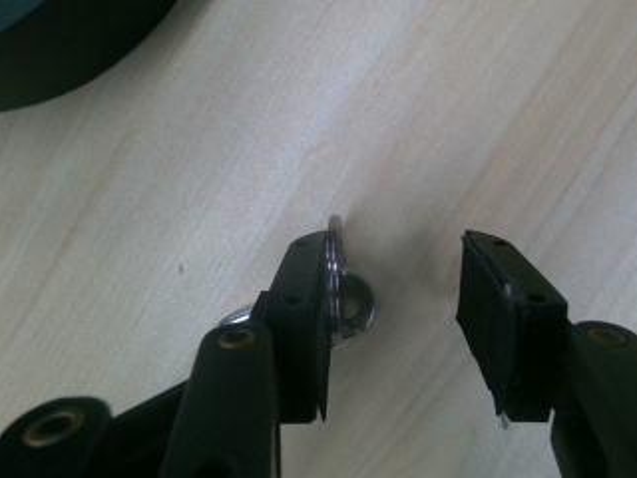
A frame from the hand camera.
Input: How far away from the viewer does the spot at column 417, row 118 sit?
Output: 114 mm
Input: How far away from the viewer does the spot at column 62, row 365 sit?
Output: 128 mm
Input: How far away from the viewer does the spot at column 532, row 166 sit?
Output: 112 mm
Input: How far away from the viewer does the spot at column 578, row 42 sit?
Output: 109 mm
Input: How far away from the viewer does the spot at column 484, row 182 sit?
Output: 114 mm
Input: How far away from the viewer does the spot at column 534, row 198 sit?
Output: 113 mm
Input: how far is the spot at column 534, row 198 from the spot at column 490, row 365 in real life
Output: 55 mm
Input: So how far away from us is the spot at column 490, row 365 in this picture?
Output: 79 mm
